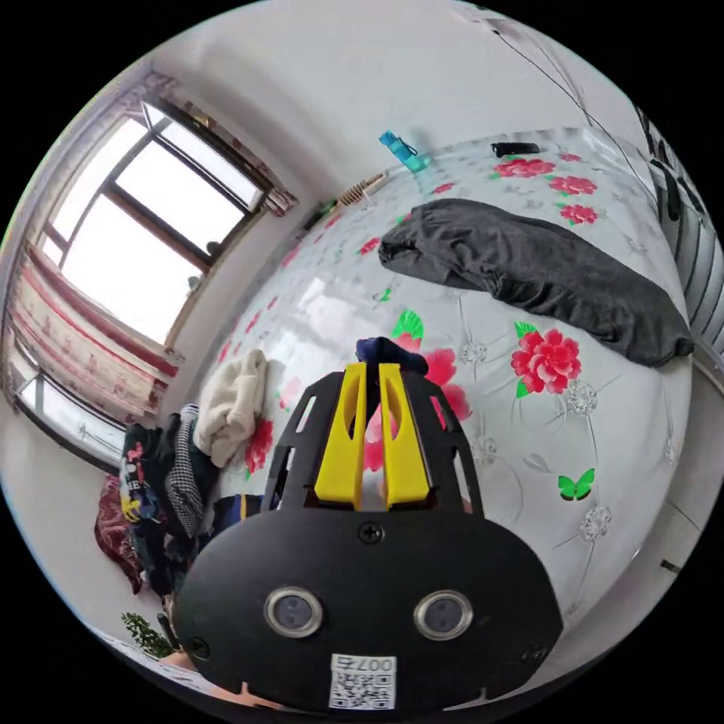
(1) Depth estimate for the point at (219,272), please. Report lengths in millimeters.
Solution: 1302
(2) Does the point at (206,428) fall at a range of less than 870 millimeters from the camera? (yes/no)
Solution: Yes.
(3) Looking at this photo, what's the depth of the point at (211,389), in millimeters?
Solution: 573
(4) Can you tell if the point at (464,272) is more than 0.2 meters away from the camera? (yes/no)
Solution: Yes.
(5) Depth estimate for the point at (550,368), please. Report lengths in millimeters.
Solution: 185
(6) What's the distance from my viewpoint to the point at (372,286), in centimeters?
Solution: 47.5
